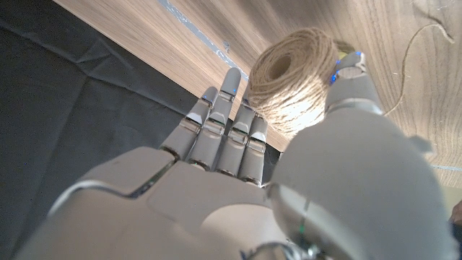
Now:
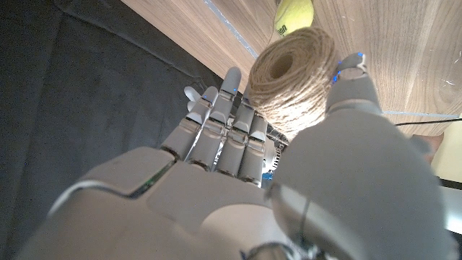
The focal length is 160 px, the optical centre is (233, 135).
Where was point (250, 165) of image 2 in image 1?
moved
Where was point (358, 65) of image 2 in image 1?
moved
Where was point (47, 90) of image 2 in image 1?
[58, 152]
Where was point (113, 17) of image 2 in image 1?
[134, 76]
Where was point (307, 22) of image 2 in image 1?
hidden
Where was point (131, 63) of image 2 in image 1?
[147, 118]
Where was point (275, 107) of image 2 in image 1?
moved
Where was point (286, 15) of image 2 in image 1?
hidden
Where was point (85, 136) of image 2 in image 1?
hidden
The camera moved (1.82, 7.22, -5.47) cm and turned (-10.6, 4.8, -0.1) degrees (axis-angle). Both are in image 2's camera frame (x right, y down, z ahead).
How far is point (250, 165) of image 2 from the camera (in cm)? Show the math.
Same point in image 1: it moved, so can't triangulate
Depth by eye ≈ 11.7 cm
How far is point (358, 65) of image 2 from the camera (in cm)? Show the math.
Same point in image 1: it moved, so can't triangulate
Depth by eye ≈ 9.1 cm
